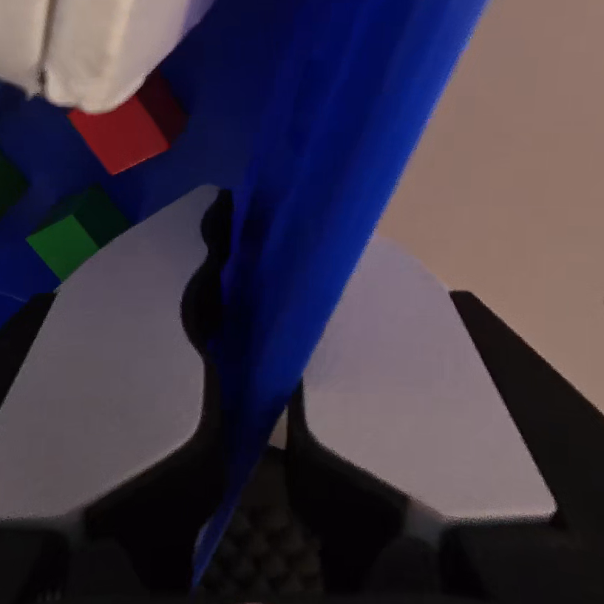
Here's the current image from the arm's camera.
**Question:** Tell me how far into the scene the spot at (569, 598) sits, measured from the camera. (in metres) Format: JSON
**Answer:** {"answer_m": 0.063}

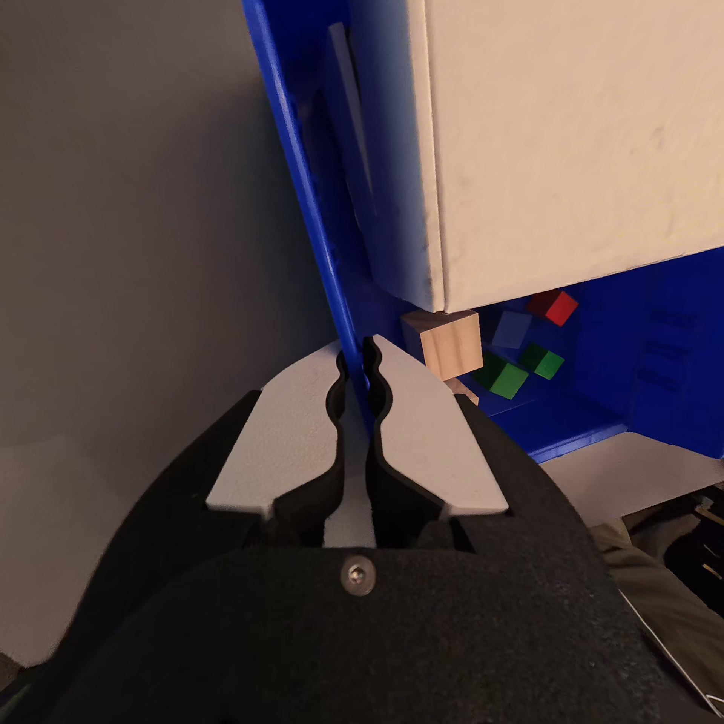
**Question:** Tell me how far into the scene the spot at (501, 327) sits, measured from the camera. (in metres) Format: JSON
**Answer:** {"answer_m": 0.206}

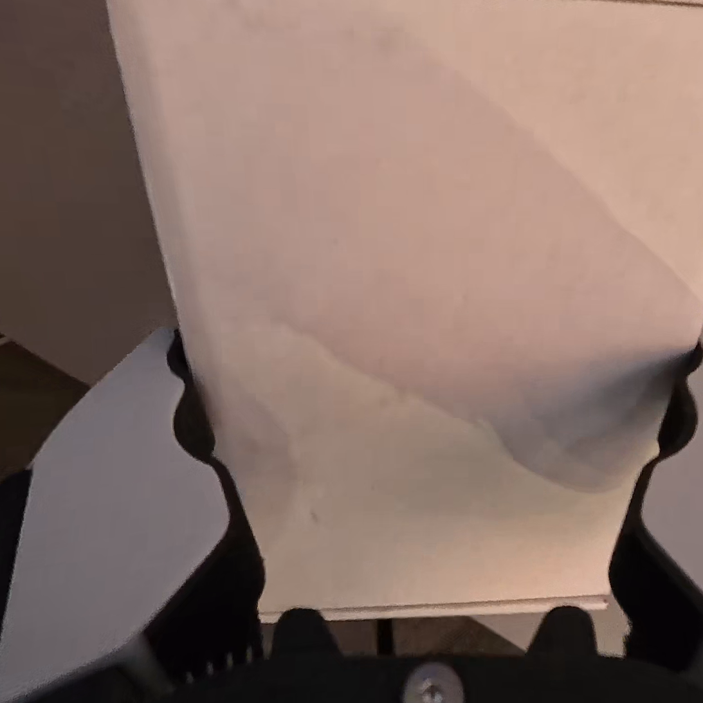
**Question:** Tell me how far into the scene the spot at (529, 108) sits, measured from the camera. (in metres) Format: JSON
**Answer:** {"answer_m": 0.075}

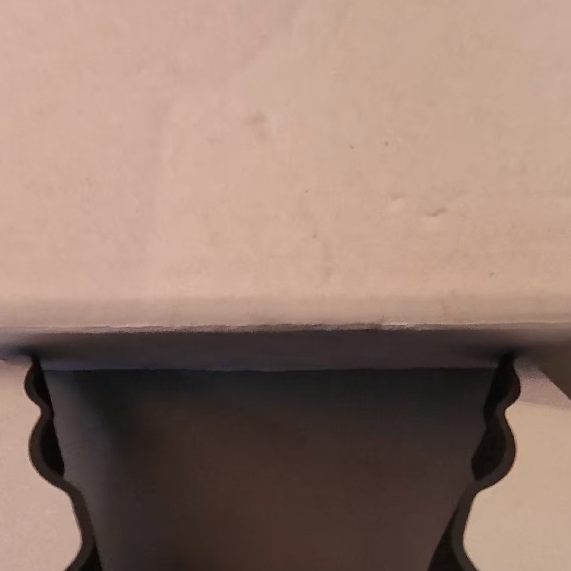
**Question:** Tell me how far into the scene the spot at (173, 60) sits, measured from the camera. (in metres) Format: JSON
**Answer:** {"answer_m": 0.112}

